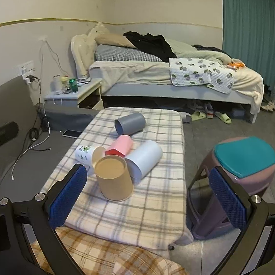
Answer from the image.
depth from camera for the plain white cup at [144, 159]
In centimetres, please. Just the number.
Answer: 36.7
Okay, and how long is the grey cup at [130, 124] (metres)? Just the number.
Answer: 0.119
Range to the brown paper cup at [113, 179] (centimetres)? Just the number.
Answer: 28.6
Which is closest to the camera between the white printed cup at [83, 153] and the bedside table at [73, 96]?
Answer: white printed cup
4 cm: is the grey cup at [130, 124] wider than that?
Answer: Yep
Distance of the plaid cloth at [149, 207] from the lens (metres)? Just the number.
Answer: 0.308
